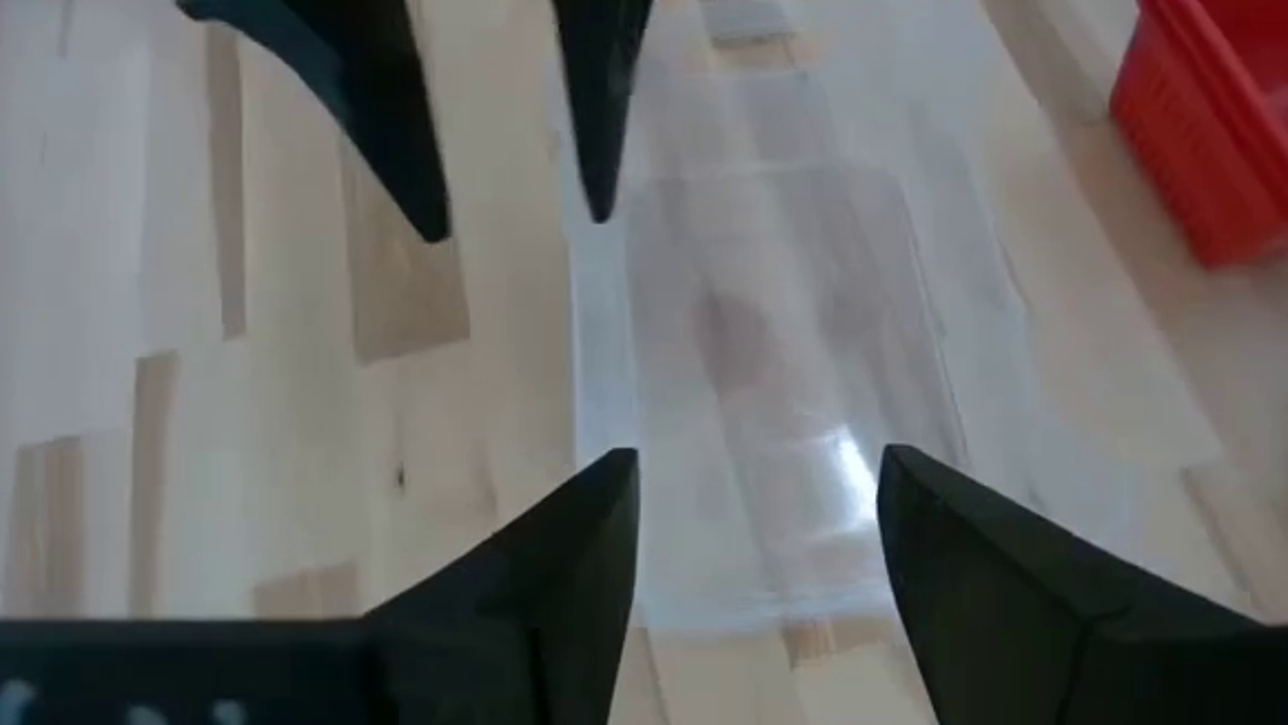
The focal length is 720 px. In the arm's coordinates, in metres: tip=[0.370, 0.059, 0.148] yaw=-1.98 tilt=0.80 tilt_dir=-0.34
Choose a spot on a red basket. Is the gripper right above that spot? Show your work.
Red basket: pixel (1251, 98)
Where the gripper would land: (755, 606)
Offset right in the image: about 0.165 m
Offset up in the image: about 0.148 m
Image right, in the arm's axes = (cos(yaw), sin(yaw)) = (cos(-1.98), sin(-1.98)) = (-0.398, -0.917)
Image up, in the arm's axes = (-sin(yaw), cos(yaw)) = (0.917, -0.398)
Move = offset right * image right + offset up * image up = 0.165 * (-0.398, -0.917) + 0.148 * (0.917, -0.398) = (0.070, -0.210) m
New position = tip + move = (0.370, 0.059) + (0.070, -0.210) = (0.440, -0.151) m
Length of the move = sqrt(0.070^2 + (-0.210)^2) = 0.221 m
Lined up (within 0.02 m)? 0.221 >= 0.02, so no
